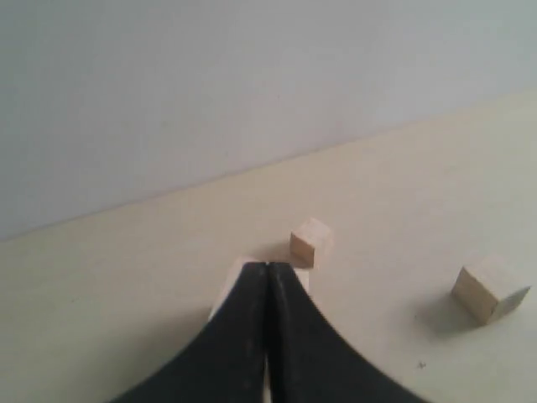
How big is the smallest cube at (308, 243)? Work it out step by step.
Actual size ≈ 5.4 cm
Edges: (299, 258), (323, 223)
Apparent size = sqrt((323 - 299)^2 + (258 - 223)^2) = 42 px
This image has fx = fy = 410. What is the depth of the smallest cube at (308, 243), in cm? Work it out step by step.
Distance = focal length * actual size / apparent size = 410 * 5.4 / 42 = 52.7 cm
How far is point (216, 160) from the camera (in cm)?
64.8
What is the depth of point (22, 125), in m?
0.494
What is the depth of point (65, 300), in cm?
50.6
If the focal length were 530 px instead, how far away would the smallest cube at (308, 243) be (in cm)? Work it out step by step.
Distance = focal length * actual size / apparent size = 530 * 5.4 / 42 = 68.1 cm
